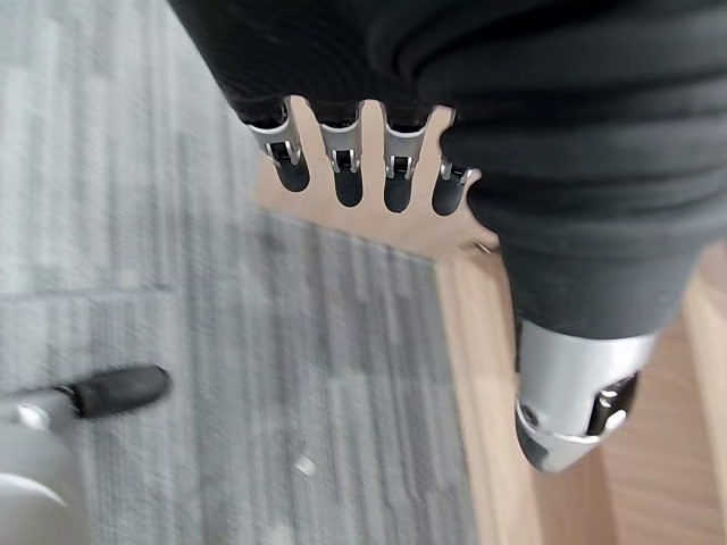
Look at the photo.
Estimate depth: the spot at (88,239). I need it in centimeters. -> 50.8
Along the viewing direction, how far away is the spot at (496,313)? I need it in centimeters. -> 74.8
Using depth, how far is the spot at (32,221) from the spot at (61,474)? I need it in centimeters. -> 41.0
